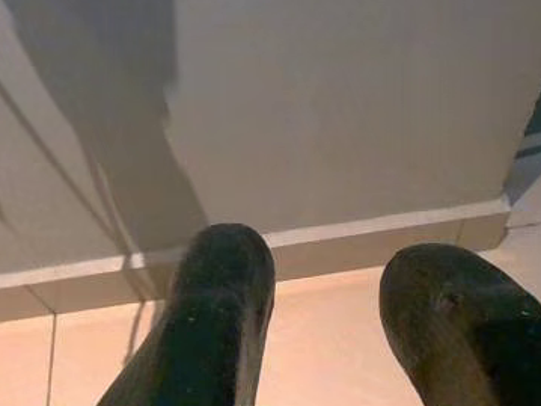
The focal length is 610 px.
distance from the surface at (526, 30) to the surface at (30, 257) is roughly 59.2 cm
The camera is separated from the surface at (526, 30) by 51.8 cm.
From where the picture was taken, the surface at (56, 14) is about 46.5 cm away.
A string stretched from the surface at (265, 65) to the surface at (253, 181) would measure 16.5 cm.
